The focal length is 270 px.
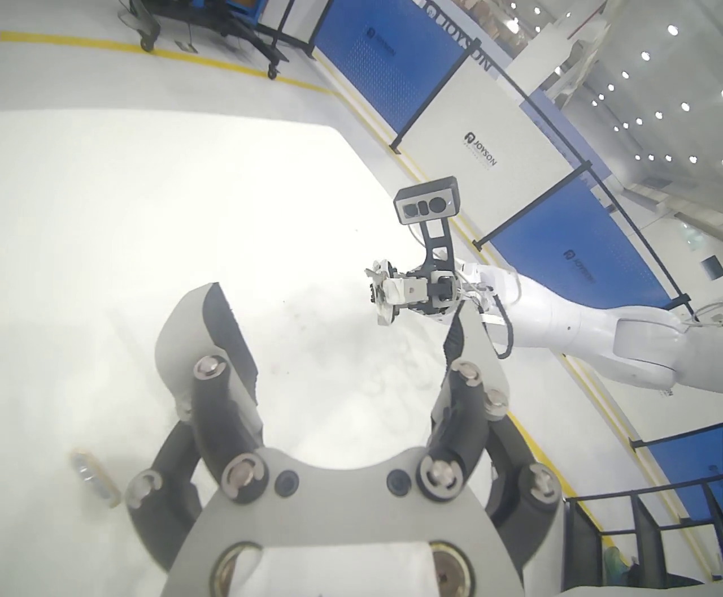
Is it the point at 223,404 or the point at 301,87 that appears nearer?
the point at 223,404

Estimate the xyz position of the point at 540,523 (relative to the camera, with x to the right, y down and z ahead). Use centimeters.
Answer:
(4.8, 5.7, 6.3)

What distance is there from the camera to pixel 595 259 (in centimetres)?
219.7

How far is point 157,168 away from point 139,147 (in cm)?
3.5

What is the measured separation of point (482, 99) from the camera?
84.94 inches

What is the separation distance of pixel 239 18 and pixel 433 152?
1905 mm

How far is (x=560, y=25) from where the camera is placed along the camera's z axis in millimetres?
3060

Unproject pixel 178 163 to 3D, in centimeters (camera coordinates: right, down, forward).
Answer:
(-22.1, -17.4, 33.6)

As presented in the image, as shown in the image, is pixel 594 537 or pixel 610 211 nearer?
pixel 594 537

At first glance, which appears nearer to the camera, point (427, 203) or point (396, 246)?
point (427, 203)

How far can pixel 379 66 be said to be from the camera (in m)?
2.466

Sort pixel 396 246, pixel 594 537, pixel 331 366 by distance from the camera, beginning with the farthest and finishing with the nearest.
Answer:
1. pixel 594 537
2. pixel 396 246
3. pixel 331 366

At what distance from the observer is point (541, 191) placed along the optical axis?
2211 millimetres

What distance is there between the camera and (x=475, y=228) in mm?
2656

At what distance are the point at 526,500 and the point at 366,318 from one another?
345 millimetres

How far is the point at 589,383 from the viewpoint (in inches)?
108.02

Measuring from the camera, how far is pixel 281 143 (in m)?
0.498

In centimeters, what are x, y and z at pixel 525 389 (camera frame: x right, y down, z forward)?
(132.7, 68.6, 200.7)

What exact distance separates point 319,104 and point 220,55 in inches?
33.89

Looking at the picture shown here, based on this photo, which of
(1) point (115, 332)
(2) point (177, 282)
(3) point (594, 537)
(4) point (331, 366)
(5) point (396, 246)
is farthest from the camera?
(3) point (594, 537)

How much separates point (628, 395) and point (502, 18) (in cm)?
529.6

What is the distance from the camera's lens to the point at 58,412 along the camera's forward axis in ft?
0.572

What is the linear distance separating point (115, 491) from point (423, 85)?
3097mm
